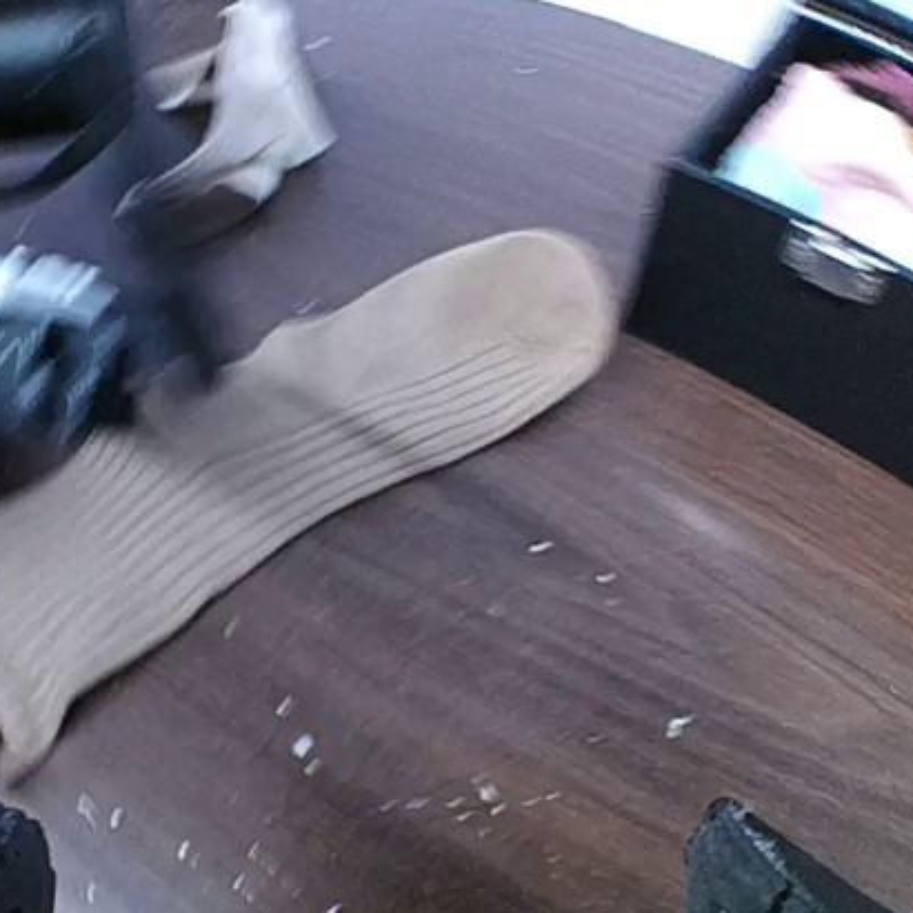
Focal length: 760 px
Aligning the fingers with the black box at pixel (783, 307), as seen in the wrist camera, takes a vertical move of 0.045 metres up.
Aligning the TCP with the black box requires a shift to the right.
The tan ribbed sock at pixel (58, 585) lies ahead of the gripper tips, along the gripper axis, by 0.120 metres.
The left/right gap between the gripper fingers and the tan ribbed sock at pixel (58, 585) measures 0.092 metres to the left.
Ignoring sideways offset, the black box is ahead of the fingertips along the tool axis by 0.157 metres.
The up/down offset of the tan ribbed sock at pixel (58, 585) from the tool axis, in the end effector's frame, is 0.036 metres down.
